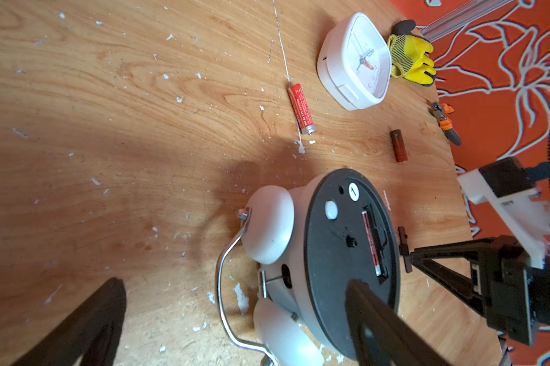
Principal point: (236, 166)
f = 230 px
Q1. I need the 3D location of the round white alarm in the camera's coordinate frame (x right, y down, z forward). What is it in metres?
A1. (0.132, -0.109, 0.269)

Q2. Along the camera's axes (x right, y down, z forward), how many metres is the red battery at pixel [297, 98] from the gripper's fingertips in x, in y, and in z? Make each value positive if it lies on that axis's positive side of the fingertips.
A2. (0.056, -0.110, 0.135)

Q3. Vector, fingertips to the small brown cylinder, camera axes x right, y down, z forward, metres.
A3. (0.244, -0.087, 0.263)

